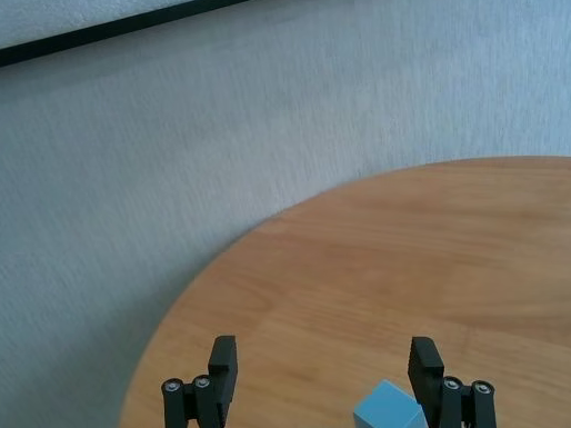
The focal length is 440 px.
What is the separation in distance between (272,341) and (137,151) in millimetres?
238

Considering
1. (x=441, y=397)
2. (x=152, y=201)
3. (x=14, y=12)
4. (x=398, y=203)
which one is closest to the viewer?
(x=441, y=397)

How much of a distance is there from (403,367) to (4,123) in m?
0.39

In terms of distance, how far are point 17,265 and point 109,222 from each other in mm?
94

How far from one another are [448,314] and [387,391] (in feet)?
0.37

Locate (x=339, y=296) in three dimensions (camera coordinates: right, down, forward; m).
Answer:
(0.049, 0.075, 0.390)

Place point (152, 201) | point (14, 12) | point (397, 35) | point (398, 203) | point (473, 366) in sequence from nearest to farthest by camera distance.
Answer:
point (473, 366) → point (14, 12) → point (152, 201) → point (398, 203) → point (397, 35)

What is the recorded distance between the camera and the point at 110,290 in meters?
0.48

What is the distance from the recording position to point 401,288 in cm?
38.0

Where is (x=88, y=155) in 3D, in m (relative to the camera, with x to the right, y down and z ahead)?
(-0.191, -0.057, 0.429)

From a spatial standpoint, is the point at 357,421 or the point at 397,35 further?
the point at 397,35

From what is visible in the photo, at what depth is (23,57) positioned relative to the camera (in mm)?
353

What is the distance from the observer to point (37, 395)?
480mm

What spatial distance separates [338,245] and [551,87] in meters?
0.54

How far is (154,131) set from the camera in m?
0.45

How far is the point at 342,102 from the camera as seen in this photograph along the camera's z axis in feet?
1.80

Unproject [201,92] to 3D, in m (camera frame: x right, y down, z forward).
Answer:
(-0.087, -0.125, 0.462)

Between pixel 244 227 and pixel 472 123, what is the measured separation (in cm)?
39.6

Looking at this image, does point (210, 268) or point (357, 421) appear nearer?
point (357, 421)

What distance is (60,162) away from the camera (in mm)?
419

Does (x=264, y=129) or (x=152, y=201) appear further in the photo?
(x=264, y=129)

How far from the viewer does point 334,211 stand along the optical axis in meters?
0.53

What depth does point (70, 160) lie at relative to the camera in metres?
0.42
